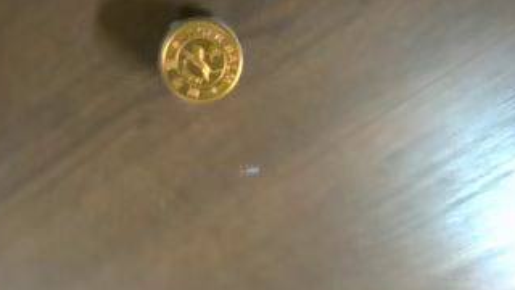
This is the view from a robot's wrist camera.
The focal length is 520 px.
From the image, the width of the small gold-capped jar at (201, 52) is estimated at 1.5 in.
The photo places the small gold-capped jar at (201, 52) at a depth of 9.6 in.
